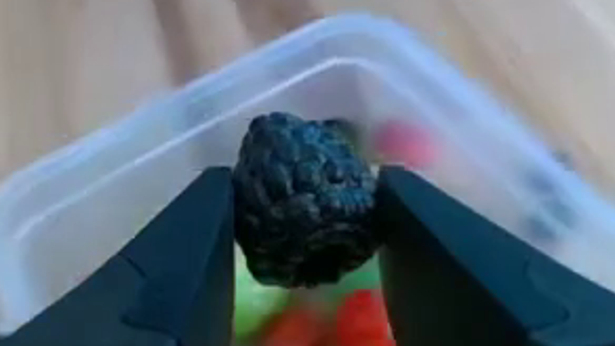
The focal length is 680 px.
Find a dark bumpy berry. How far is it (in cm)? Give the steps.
Position in the image: (304, 180)
Edge pixels: (306, 121), (306, 285)
Size in the image = 285 - 121 = 164 px
Real size ~ 2.4 cm
Depth = focal length * real size / size in the image = 680 * 2.4 / 164 = 10.0 cm
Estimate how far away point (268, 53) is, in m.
0.256
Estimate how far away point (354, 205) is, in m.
0.098
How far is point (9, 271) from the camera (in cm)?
19.9
